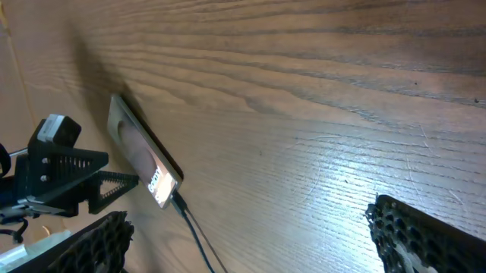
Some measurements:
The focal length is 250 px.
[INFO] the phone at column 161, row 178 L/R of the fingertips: Left
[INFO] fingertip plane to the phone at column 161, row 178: 19.0 cm
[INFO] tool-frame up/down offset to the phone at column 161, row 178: Down 10.9 cm
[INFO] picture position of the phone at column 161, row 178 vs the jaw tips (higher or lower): Higher
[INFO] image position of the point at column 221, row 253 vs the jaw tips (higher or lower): Lower
